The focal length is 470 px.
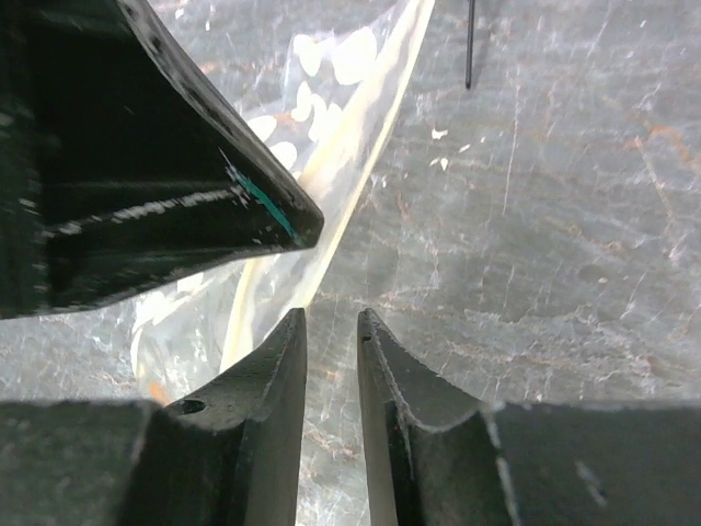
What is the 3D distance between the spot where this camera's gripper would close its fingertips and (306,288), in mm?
165

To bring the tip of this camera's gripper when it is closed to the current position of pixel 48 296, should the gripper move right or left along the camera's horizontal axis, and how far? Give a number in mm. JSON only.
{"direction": "left", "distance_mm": 59}

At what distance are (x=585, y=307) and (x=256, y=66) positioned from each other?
322 mm

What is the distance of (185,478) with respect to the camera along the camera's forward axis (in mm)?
41

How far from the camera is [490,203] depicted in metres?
0.30

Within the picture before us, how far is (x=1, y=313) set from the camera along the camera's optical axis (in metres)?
0.10

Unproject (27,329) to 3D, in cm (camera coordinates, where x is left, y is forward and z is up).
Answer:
(25.5, 36.4, -5.2)

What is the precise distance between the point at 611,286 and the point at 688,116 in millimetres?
122

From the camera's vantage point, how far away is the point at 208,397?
0.258 feet

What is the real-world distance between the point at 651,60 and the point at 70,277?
1.179 ft

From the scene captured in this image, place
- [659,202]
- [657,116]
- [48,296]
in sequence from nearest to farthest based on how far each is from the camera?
[48,296], [659,202], [657,116]

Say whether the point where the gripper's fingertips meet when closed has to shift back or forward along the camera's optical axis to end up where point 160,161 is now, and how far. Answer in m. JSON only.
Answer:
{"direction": "back", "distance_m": 0.046}

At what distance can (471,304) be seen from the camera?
0.927ft

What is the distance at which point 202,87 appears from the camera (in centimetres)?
10.5

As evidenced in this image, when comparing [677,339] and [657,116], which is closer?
[677,339]

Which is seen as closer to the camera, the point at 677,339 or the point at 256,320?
the point at 677,339

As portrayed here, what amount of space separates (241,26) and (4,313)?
41.0cm

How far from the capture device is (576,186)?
293mm

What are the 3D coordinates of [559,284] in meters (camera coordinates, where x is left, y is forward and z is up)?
(-0.119, 0.274, -0.012)

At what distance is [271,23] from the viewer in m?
0.42

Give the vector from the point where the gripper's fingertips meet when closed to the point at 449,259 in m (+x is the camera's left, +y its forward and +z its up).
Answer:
(-0.068, 0.147, 0.020)

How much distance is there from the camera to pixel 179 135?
102 mm

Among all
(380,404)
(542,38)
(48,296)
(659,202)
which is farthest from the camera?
(542,38)

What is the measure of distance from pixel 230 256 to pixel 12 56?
7.1 centimetres

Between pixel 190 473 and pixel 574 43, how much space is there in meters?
0.38

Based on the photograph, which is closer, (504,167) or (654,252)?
(654,252)

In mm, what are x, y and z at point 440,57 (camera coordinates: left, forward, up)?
(-68, 360, 155)
